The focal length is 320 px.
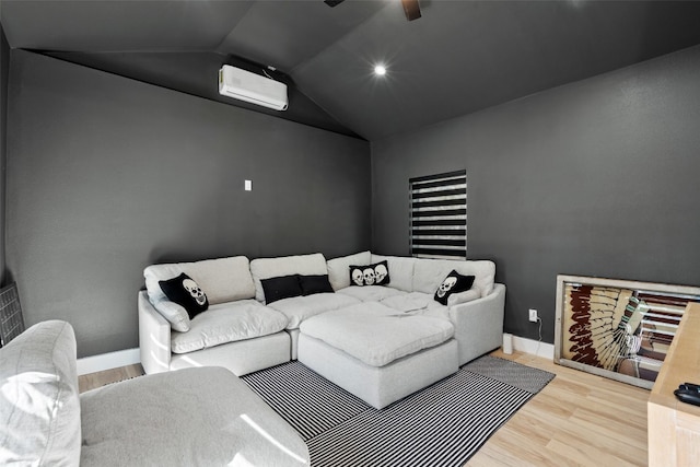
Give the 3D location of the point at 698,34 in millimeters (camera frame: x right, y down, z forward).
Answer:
(2489, -1422, 2299)

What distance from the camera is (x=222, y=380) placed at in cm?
161

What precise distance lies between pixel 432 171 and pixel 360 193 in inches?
46.8

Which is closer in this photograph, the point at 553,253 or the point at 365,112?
the point at 553,253

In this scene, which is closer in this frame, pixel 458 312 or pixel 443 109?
pixel 458 312

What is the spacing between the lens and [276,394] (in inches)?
96.7

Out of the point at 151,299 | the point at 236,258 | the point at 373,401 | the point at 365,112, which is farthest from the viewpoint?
the point at 365,112

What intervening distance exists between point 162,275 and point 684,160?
435 cm

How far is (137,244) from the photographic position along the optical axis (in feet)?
9.96

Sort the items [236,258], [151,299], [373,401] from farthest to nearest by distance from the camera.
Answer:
[236,258]
[151,299]
[373,401]

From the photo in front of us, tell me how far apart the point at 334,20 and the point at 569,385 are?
3714 mm

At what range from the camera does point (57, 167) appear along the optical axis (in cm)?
268

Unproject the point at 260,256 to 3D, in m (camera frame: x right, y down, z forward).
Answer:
(-1.08, 0.28, 3.91)

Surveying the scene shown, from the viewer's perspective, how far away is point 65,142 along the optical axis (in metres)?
2.71

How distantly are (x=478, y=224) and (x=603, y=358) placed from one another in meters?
1.65

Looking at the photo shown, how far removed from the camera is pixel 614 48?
2.56 meters

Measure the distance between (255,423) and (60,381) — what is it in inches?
26.0

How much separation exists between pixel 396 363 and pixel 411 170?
9.14ft

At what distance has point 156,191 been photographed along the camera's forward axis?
3.15 metres

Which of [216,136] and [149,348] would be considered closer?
[149,348]

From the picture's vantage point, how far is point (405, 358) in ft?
7.82

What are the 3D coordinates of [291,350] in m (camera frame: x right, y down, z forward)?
(-0.55, 1.10, 3.02)

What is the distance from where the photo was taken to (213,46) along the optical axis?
3.36 m
